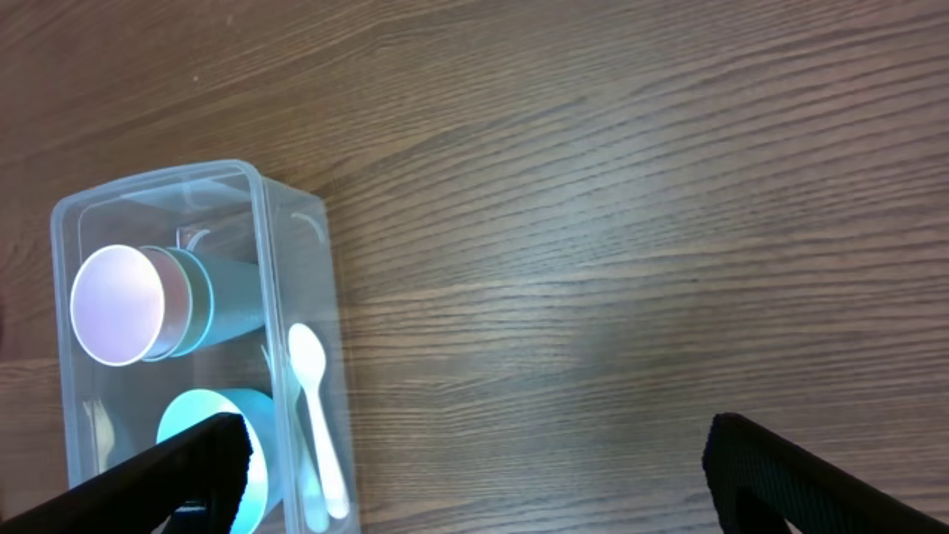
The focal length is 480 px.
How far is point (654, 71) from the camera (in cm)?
33.3
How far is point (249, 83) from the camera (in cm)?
42.5
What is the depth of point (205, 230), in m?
0.431
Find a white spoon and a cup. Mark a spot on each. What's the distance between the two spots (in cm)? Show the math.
White spoon: pixel (307, 355), depth ≈ 38.3 cm
Cup: pixel (129, 297), depth ≈ 29.6 cm
Gap in the image plane ≈ 9.7 cm
Depth gap = 38.3 - 29.6 = 8.7 cm
Straight-line distance = √(gap in the image plane² + depth gap²) = √(9.7² + 8.7²) = 13.0 cm
